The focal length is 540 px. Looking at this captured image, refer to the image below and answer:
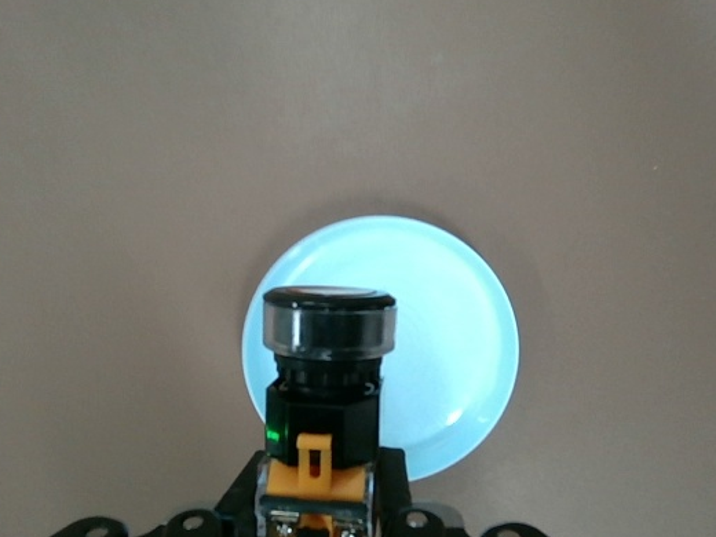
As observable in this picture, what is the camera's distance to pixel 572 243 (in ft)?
1.22

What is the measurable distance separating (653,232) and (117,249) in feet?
1.22

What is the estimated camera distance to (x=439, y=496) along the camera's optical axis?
0.39 metres

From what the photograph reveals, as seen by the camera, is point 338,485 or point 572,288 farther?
point 572,288

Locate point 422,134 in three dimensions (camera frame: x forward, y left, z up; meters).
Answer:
(0.362, -0.043, 0.090)

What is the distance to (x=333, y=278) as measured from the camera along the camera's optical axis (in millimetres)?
366

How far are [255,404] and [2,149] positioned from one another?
0.790 ft

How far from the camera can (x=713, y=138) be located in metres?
0.36

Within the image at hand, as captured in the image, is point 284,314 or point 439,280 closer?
point 284,314

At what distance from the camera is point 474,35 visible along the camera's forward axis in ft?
1.17

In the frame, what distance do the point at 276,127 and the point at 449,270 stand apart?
0.15 metres

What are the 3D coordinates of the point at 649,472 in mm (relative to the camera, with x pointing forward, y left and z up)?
(388, -218, -153)

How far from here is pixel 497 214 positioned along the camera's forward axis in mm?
368

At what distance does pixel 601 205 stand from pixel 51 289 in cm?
38.5

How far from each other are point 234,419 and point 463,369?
167 mm

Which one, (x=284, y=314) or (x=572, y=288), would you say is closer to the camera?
(x=284, y=314)

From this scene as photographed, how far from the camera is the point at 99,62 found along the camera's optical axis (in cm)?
35.5

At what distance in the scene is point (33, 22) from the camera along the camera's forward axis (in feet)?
1.16

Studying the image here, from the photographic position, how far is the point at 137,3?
1.154 feet

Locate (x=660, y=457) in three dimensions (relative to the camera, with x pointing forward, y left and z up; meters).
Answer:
(0.387, -0.225, -0.141)

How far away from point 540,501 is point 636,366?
123 mm
